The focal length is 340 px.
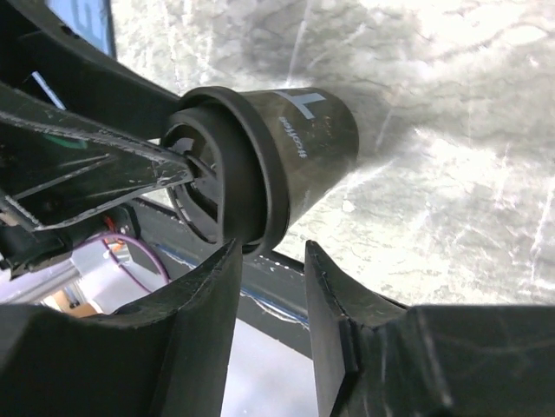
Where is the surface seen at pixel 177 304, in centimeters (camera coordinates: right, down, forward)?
(-2.5, 2.3, 7.9)

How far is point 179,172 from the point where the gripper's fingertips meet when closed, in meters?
0.061

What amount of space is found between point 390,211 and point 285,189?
114 mm

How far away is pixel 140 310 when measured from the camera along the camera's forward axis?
0.241 feet

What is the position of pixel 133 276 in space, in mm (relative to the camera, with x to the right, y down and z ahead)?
(-260, 121, 583)

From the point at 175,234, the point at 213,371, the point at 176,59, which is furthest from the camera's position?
the point at 175,234

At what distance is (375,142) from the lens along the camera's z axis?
0.221 m

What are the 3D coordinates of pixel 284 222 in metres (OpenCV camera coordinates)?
(0.000, 0.008, 0.156)

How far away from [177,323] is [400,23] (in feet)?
0.616

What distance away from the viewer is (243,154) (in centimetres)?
14.5

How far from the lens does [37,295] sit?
2.461 ft

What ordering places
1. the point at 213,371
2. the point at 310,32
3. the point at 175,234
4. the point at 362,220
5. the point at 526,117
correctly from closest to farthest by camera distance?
the point at 213,371 → the point at 526,117 → the point at 310,32 → the point at 362,220 → the point at 175,234

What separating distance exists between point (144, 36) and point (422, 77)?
0.251 metres

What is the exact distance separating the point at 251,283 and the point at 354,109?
0.757 ft

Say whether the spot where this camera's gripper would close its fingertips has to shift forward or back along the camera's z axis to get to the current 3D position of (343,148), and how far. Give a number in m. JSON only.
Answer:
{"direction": "forward", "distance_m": 0.052}

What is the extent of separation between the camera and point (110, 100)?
0.187 metres

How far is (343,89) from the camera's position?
0.714ft

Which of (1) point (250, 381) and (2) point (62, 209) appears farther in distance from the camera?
(1) point (250, 381)

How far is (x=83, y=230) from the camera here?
1.618ft

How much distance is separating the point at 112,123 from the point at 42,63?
0.139ft

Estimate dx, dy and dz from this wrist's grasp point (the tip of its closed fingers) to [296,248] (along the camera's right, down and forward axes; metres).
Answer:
(0.016, 0.020, 0.163)

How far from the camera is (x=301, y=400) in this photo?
0.429 meters

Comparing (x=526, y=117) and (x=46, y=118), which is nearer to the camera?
(x=46, y=118)

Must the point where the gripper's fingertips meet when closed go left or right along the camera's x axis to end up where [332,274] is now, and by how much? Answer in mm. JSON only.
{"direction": "right", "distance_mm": 20}

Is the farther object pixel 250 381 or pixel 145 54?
pixel 250 381

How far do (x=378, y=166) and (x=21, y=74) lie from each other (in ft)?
0.688

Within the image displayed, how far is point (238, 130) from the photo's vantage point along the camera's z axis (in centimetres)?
14.7
